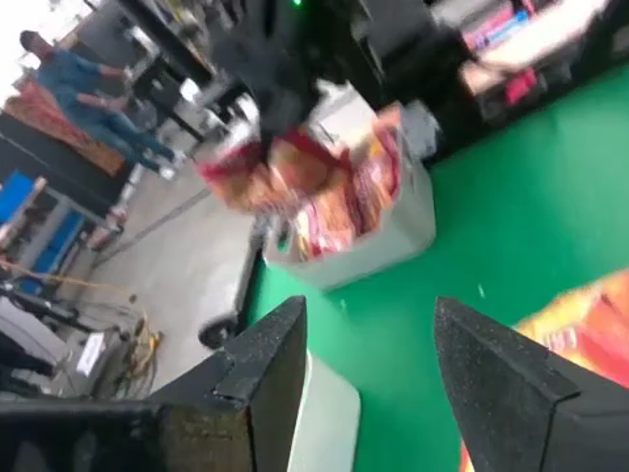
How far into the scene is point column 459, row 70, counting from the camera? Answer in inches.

18.2 in.

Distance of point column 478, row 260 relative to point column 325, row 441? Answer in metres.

0.215 m.

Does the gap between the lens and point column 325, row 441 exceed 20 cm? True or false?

True.

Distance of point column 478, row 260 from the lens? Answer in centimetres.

40.0 cm.

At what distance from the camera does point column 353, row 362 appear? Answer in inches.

17.3 in.

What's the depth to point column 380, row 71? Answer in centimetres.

44.5 cm.

